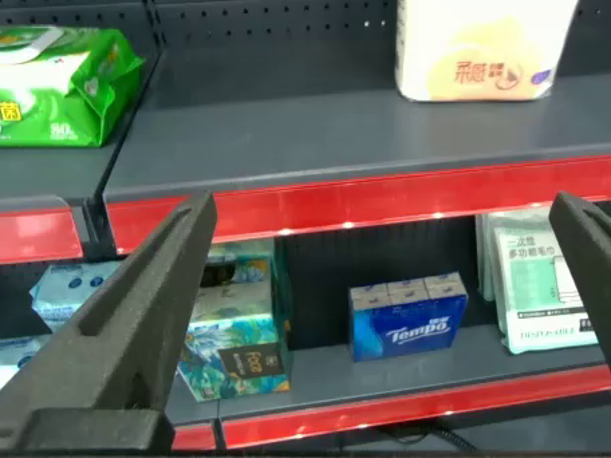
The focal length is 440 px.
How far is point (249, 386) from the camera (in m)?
0.625
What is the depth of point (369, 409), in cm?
64.7
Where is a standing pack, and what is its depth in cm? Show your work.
Position in the image: (487, 38)
Endpoints: (397, 38), (566, 38)
Size in the image = 566 - 397 = 169 px
True size: about 15.1 cm
Depth = focal length * true size / size in the image = 440 * 15.1 / 169 = 39.3 cm
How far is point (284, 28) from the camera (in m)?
0.549
